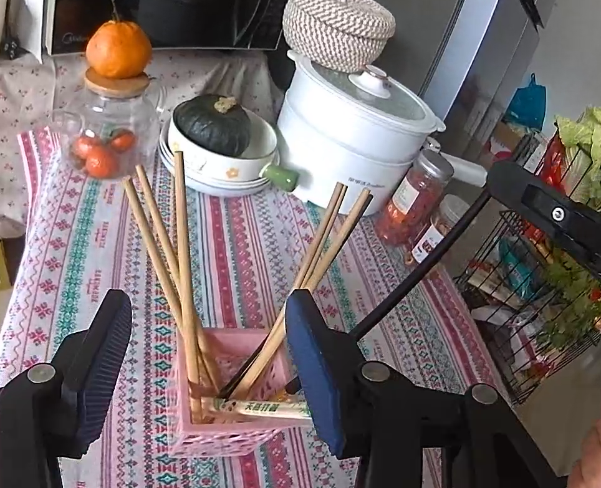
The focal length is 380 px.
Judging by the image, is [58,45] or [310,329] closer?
[310,329]

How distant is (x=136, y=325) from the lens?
335 millimetres

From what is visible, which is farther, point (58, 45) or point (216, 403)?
point (58, 45)

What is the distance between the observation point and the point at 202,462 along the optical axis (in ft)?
0.906

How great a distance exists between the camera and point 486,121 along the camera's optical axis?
114.8 cm

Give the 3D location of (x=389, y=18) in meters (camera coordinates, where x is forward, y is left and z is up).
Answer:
(0.491, -0.151, 0.325)

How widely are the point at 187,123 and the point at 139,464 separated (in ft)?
1.295

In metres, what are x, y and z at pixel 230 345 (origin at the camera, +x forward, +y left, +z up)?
(0.270, 0.049, -0.075)

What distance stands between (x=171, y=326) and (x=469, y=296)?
60.8 centimetres

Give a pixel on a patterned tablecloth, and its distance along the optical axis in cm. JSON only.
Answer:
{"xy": [110, 267], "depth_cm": 36.5}

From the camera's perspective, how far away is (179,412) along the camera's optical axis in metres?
0.214

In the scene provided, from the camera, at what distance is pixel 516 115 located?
2.411 m

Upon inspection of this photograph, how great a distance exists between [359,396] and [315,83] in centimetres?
46.6

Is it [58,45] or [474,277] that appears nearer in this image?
[58,45]

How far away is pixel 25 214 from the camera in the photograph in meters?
0.563

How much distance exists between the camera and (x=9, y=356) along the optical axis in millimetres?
251

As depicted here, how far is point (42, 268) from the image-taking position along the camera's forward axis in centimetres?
32.3

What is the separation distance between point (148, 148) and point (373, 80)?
34.9 centimetres
